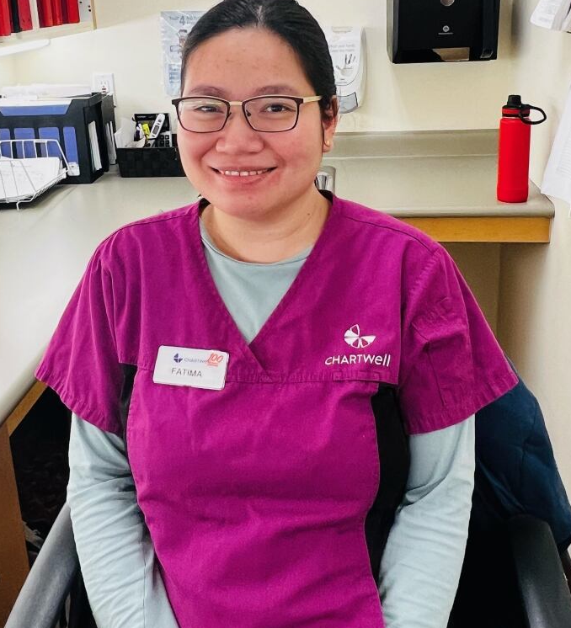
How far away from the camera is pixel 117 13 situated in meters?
2.51

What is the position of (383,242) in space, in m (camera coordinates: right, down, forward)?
(0.13, -0.10, 1.01)

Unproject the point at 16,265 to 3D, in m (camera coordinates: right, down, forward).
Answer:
(-0.60, -0.11, 1.71)

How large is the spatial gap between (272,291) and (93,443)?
0.32 metres

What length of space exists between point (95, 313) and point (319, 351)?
12.1 inches

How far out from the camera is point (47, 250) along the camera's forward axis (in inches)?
71.0

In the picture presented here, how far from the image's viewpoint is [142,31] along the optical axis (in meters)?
2.53

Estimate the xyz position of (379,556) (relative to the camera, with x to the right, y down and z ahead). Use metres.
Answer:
(0.12, 0.32, 1.01)

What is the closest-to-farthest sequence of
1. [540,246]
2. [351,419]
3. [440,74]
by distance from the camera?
1. [351,419]
2. [540,246]
3. [440,74]

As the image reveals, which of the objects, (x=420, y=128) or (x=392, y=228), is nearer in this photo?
(x=392, y=228)

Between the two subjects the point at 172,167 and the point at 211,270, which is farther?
the point at 172,167

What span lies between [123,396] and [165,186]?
1.48 metres

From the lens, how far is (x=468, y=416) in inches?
37.5

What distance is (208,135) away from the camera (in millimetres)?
988

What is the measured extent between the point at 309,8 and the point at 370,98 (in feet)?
1.15

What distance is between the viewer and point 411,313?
0.96 meters

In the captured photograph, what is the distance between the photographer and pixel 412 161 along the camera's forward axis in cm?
250

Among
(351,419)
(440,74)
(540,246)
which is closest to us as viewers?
(351,419)

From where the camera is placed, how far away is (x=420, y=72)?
8.14 feet

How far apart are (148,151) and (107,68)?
1.21 feet

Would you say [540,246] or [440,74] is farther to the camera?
[440,74]

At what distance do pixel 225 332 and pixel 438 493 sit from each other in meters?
0.34

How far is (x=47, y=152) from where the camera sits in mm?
2413
